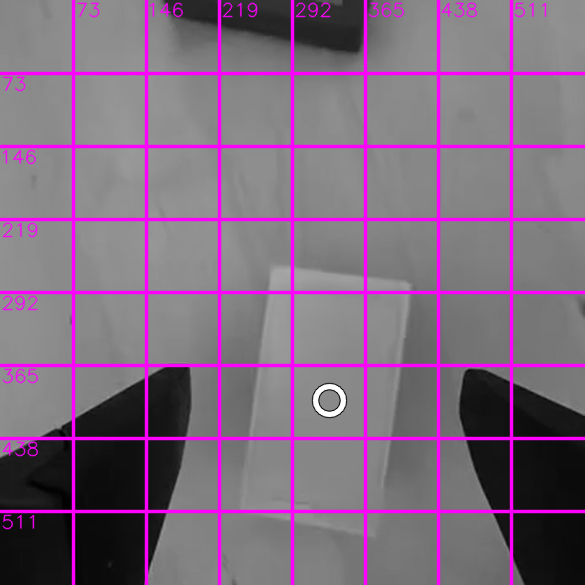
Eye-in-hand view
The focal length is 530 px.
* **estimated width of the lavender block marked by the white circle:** 34 millimeters
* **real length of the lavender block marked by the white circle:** 62 millimeters
